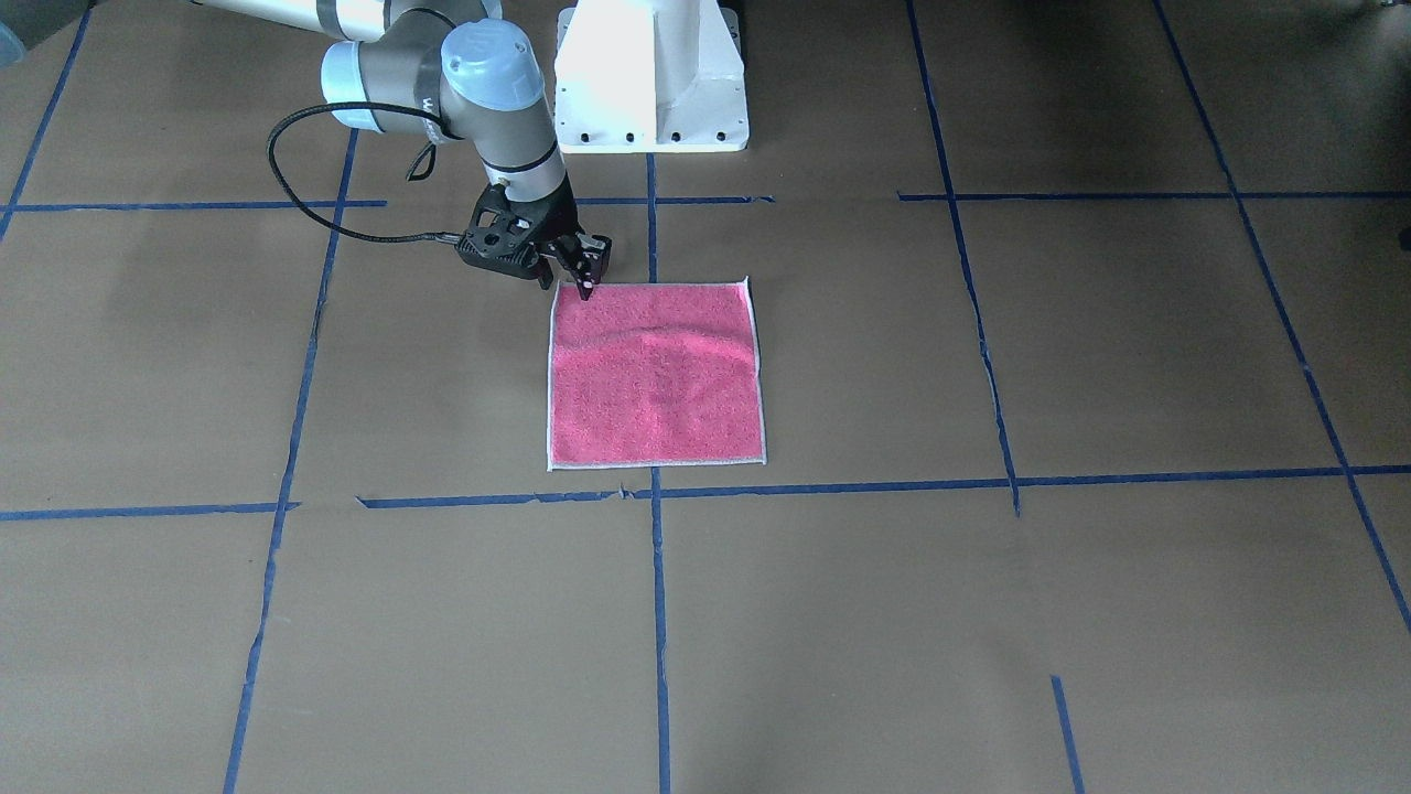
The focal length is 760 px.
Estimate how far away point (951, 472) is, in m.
0.86
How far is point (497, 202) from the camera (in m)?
0.74
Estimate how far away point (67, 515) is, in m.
0.80
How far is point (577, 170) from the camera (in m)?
1.01
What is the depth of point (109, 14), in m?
1.08
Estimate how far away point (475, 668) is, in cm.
75.5
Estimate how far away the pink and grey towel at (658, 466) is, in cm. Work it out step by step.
Real span ≈ 24.2 cm
Edges: (549, 471), (767, 462)
Span in pixels = √((767 − 549)² + (471 − 462)²) = 218 px
Depth = focal length × real span ÷ span in pixels = 760 × 24.2 ÷ 218 = 84.4 cm
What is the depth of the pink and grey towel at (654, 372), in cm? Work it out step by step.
Real span ≈ 24.5 cm
Edges: (549, 375), (760, 368)
Span in pixels = √((760 − 549)² + (375 − 368)²) = 211 px
Depth = focal length × real span ÷ span in pixels = 760 × 24.5 ÷ 211 = 88.2 cm
